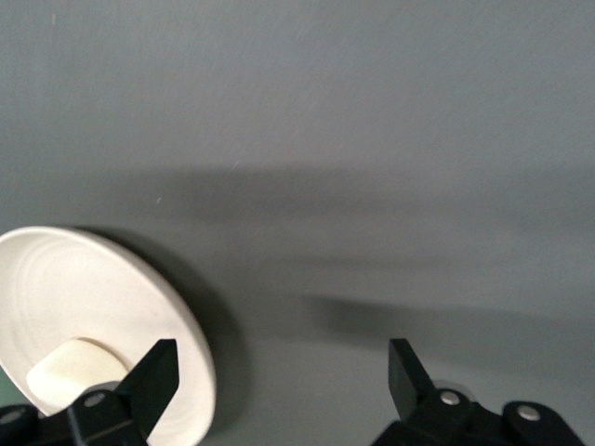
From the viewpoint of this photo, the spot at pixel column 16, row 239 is 235 millimeters away.
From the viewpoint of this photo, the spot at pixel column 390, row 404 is 232 millimeters away.
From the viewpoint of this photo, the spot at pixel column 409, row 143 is 170 millimeters away.
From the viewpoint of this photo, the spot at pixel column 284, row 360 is 241 millimeters away.
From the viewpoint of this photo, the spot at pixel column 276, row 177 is 194 millimeters away.
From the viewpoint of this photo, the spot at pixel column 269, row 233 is 208 millimeters away.
